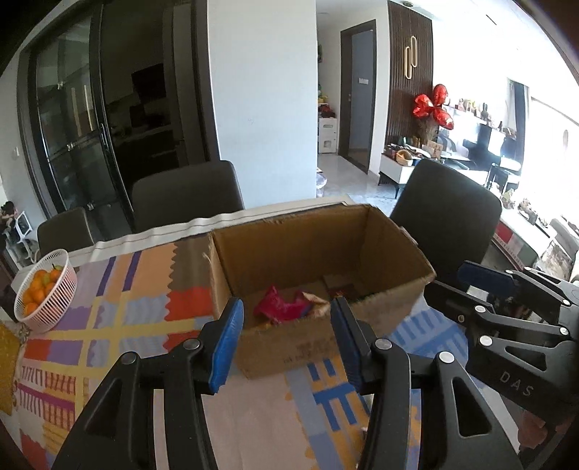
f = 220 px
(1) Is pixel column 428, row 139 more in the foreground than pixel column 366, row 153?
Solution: yes
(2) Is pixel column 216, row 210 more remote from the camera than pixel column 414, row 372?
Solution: yes
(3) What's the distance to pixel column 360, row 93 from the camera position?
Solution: About 104.8 inches from the camera.
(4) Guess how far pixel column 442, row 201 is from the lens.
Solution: Around 23.5 inches.
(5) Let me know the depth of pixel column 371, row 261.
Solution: The depth is 13.3 inches.
